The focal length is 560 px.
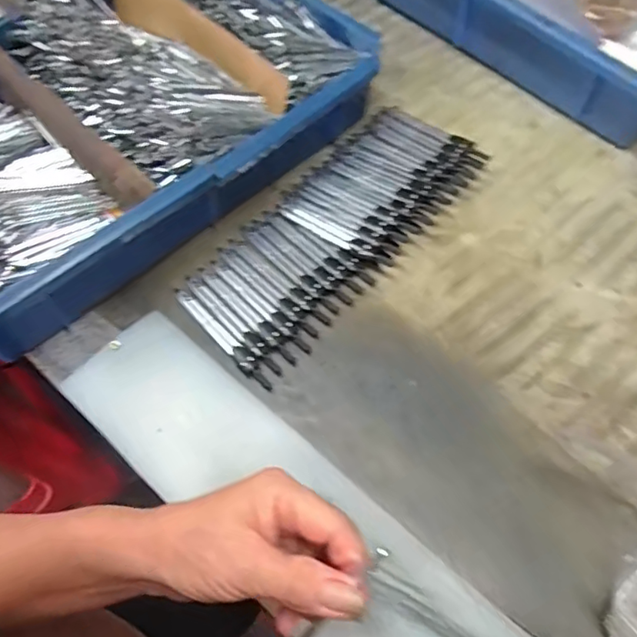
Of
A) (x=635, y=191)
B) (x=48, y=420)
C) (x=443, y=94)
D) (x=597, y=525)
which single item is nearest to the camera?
(x=597, y=525)

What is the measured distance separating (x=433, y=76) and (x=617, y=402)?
36.1 centimetres

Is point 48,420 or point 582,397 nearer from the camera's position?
point 582,397

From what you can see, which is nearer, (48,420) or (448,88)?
(448,88)

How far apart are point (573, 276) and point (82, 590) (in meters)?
0.417

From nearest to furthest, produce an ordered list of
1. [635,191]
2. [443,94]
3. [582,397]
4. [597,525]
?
[597,525], [582,397], [635,191], [443,94]

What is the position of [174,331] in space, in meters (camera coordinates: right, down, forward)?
(-0.110, 0.011, 0.422)

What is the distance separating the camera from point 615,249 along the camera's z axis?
487 millimetres

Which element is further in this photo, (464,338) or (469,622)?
(464,338)

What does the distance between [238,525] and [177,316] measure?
0.219 metres

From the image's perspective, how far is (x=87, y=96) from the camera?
0.480 m

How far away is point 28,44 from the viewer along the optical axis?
0.486 meters

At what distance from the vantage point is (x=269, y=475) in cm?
27.1

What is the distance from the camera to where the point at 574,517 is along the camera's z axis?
37.7 cm

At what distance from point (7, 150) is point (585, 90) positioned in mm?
506

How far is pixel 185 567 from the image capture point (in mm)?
246

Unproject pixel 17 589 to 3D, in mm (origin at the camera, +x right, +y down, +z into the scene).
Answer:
(-148, 133, 264)

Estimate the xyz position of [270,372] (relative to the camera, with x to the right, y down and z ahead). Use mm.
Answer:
(-37, 41, 417)

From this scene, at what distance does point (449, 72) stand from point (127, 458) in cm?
48.1

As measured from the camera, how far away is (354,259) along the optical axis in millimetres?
465

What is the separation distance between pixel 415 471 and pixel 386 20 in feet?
1.613

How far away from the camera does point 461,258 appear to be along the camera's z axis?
0.481m

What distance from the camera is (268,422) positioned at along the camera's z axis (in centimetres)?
39.4
